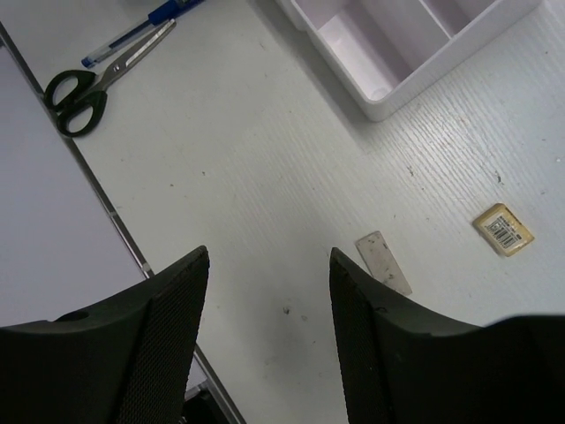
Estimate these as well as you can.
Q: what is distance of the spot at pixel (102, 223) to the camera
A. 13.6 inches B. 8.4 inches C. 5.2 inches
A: A. 13.6 inches
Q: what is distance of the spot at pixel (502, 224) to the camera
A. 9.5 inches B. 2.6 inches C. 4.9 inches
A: A. 9.5 inches
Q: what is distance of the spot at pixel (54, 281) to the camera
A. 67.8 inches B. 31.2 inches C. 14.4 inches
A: C. 14.4 inches
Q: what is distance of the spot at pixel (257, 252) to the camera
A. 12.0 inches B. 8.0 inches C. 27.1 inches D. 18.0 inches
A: A. 12.0 inches
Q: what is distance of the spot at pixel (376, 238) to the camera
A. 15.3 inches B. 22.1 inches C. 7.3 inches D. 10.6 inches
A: D. 10.6 inches
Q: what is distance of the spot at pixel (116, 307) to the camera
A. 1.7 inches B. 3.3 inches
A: B. 3.3 inches
